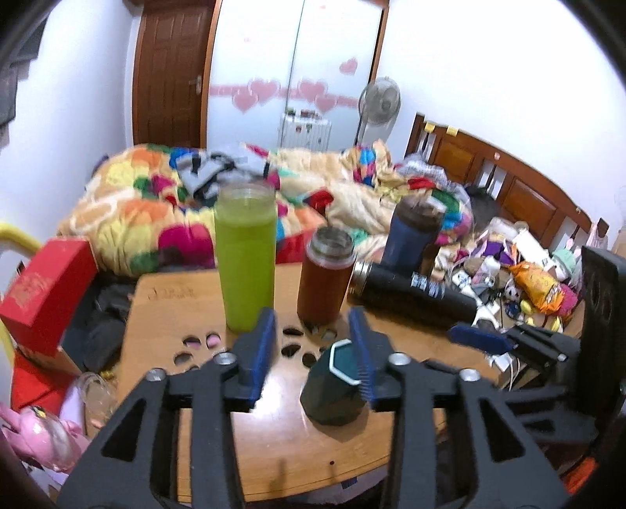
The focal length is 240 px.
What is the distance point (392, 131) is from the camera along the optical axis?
1.805m

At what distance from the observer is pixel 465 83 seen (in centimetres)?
101.9

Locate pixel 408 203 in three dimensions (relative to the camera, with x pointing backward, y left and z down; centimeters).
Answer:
(-32.9, -13.9, -7.4)

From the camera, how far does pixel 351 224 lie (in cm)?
71.0

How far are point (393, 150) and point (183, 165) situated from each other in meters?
1.690

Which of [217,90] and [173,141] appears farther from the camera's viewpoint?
[173,141]

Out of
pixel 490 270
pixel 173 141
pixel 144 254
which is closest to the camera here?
pixel 144 254

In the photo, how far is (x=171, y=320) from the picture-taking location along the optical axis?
0.910ft

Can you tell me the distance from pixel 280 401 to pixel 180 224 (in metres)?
0.442

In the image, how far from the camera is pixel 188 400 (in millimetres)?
62

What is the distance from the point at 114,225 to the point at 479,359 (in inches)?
30.54

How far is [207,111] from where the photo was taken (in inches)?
65.05

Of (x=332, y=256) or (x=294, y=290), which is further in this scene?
(x=294, y=290)

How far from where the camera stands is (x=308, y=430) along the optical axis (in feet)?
0.648

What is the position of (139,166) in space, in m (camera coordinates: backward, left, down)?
(-0.737, 0.700, -0.349)

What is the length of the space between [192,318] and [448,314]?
1.189 ft

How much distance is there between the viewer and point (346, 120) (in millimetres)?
2072

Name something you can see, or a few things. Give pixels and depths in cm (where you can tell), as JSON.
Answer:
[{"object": "cup", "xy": [335, 386], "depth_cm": 17.2}, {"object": "red box", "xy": [43, 290]}]
